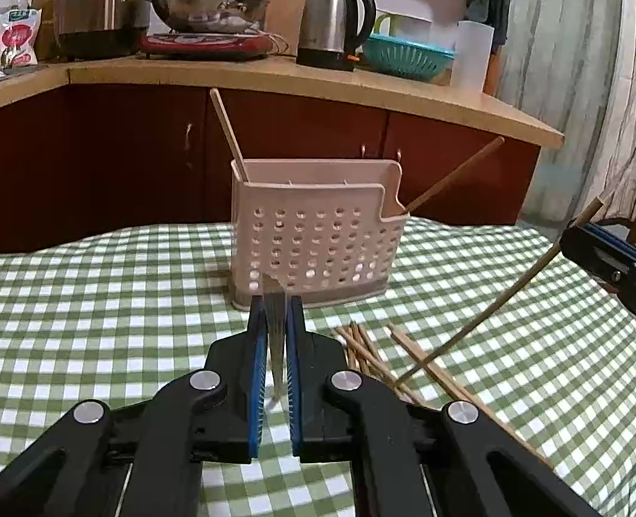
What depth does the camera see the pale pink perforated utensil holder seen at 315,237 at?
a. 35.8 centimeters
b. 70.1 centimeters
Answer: a
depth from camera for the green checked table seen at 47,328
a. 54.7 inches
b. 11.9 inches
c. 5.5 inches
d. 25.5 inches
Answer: b
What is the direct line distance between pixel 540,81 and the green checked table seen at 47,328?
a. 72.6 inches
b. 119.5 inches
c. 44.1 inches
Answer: a
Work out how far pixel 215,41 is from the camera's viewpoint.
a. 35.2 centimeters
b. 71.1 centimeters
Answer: b
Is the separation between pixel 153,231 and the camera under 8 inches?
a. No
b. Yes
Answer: a
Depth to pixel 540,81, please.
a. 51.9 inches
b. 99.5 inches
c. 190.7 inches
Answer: a
